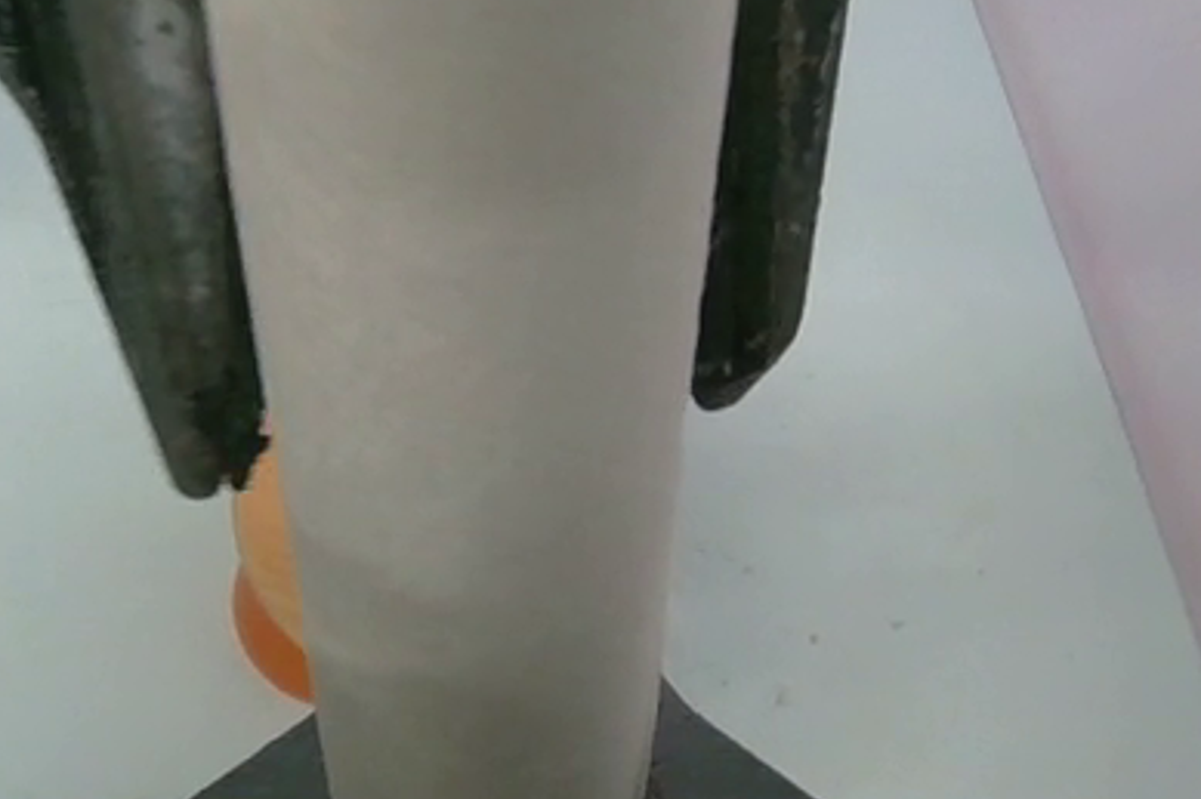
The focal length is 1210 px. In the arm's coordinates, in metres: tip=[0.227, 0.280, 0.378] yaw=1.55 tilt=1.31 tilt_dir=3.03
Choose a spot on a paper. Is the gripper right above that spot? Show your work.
Paper: pixel (477, 29)
Going straight down, the gripper lands at: (504, 637)
Gap right in the picture ≈ -0.034 m
Gap up in the picture ≈ -0.004 m
Picture right, in the arm's axes = (cos(yaw), sin(yaw)) = (cos(1.55), sin(1.55)) = (0.021, 1.000)
Picture up, in the arm's axes = (-sin(yaw), cos(yaw)) = (-1.000, 0.021)
Move = gap right × picture right + gap up × picture up = -0.034 × (0.021, 1.000) + (-0.004) × (-1.000, 0.021) = (0.003, -0.034) m
Target = tip + move = (0.227, 0.280) + (0.003, -0.034) = (0.230, 0.246) m
Length of the move = √(0.003² + (-0.034)²) = 0.034 m
Lined up (within 0.02 m)? 0.034 ≥ 0.02, so no
